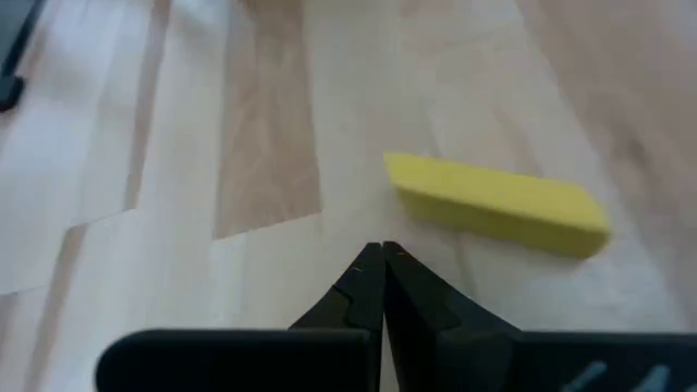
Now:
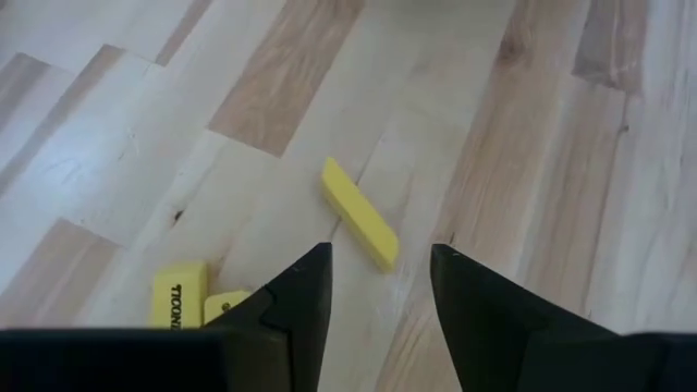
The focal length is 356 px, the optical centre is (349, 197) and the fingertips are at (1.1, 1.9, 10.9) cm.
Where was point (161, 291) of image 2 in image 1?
out of view
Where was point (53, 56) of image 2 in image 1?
[18, 280]
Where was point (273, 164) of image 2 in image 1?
[320, 221]
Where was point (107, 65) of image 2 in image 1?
[75, 252]
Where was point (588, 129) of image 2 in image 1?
out of view
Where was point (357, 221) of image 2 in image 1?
[490, 203]
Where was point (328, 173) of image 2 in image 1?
[400, 172]
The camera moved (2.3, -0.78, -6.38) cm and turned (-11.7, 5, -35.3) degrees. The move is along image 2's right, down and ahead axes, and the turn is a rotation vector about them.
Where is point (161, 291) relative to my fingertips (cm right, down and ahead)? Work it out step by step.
In image 1: out of view, so can't triangulate
Depth by eye ≈ 15.5 cm
Right of the camera = (x - centre x) · depth / focal length = (161 - 349) · 15.5 / 356 = -8.2 cm
Down from the camera = (y - centre y) · depth / focal length = (291 - 197) · 15.5 / 356 = 4.1 cm
Offset = (right, down, depth) - fingertips = (-8.2, 4.1, 15.5) - (1.1, 1.9, 10.9) = (-9.3, 2.2, 4.6) cm
If I closed now, would that point be between the fingertips? no
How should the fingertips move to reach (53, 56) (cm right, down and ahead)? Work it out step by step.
In image 1: (18, 280)
Lens distortion: small
Corrected for the turn = (18, 280) rotated by (11.7, -5, 35.3) degrees = (-19, -27)
Parallax in y = -27 - 56 = -83 px
Pixels from centre = -27 - 197 = -224 px
Depth = (focal length · move down - pixels from centre · move ahead) / parallax = (356 · (-0.78) - (-224) · (-6.38)) / (-83) = (-277.68 - 1429.12) / (-83) = -1706.8 / (-83) = 20.6 cm
Right of the camera ≈ -17.3 cm
Down from the camera ≈ -8.3 cm
Offset = (right, down, depth) - fingertips = (-17.3, -8.3, 20.6) - (1.1, 1.9, 10.9) = (-18.4, -10.2, 9.7) cm
If I closed now, would that point be between the fingertips? no
